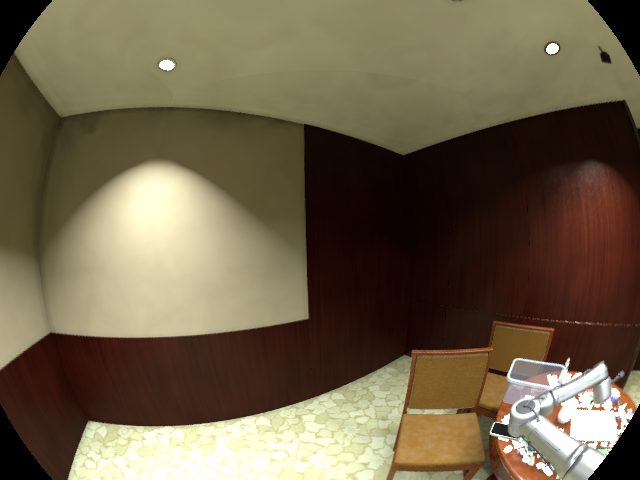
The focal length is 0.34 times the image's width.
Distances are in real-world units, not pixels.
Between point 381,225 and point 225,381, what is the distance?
2.10 meters

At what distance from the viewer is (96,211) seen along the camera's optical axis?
0.93 meters

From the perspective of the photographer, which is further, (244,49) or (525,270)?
(525,270)

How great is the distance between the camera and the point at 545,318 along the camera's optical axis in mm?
1062

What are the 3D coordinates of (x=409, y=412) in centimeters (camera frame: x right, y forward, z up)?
(80.3, 139.0, -154.7)

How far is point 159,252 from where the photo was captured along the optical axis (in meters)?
1.21

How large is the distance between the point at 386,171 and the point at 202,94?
2.01 meters

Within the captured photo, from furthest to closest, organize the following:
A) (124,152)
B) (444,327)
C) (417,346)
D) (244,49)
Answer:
(417,346) > (444,327) > (124,152) > (244,49)

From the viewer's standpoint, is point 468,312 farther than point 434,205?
No

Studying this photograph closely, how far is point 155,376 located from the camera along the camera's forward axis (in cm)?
107.5

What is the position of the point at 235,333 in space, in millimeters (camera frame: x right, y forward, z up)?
(-639, 1448, -707)

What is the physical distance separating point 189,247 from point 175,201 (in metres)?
0.34

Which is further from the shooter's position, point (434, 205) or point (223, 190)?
point (434, 205)

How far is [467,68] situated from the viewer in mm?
853

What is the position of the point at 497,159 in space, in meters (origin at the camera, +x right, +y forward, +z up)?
(1.702, 1.483, 0.772)

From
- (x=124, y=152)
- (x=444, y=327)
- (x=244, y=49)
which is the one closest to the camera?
(x=244, y=49)

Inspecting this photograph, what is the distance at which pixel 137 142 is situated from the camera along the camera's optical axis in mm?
1083

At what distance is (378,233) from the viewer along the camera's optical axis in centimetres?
221.3

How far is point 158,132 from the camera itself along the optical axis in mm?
1167

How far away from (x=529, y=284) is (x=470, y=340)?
862 millimetres

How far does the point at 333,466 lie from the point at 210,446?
93.8 centimetres

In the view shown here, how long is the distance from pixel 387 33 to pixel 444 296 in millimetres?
2410

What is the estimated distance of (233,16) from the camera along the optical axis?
0.58m
